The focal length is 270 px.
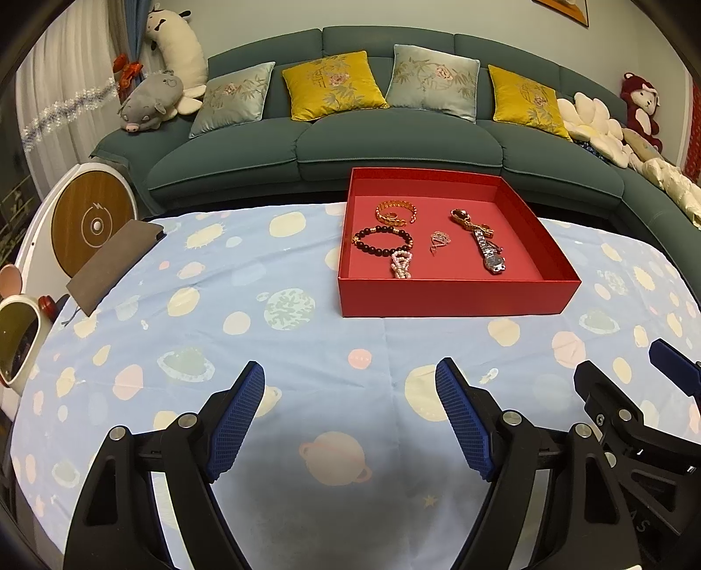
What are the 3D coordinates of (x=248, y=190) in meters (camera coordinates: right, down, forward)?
(-0.386, -0.387, 0.913)

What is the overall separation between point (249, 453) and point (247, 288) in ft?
0.57

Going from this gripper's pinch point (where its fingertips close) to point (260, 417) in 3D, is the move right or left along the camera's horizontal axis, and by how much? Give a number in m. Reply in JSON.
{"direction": "left", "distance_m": 0.071}

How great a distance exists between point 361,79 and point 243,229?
1047 mm

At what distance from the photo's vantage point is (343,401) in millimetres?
194

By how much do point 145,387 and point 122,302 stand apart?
0.17 m

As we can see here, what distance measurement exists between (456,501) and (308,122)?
3.998 feet

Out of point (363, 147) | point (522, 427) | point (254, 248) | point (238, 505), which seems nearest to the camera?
point (522, 427)

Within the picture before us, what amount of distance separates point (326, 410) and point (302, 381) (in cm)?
3.2

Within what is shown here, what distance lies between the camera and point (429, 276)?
282mm

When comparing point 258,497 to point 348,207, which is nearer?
point 258,497

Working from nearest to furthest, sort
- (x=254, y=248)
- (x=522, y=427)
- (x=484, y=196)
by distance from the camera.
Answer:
(x=522, y=427) → (x=254, y=248) → (x=484, y=196)

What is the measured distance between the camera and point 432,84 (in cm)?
88.4

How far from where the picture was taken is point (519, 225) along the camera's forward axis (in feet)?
1.05

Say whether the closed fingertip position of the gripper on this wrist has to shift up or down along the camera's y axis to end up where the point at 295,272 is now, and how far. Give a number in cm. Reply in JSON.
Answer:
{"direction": "up", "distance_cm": 5.9}

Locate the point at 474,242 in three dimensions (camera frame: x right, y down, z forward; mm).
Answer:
(157, -67, 319)

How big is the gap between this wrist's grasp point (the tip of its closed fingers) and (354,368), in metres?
0.09

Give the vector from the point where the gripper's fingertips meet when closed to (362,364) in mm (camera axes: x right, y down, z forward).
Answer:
(9, 22, 85)

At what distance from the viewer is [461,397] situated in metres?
0.08

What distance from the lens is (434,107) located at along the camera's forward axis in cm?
94.0

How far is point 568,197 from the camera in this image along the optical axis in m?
0.76

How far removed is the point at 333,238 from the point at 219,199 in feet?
2.77

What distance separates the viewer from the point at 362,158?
2.564 feet

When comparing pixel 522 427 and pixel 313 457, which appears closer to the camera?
pixel 522 427

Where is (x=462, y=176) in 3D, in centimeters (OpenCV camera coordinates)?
(16.9, -18.1, 36.4)

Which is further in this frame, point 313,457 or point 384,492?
point 313,457

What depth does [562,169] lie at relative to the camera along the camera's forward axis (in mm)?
695
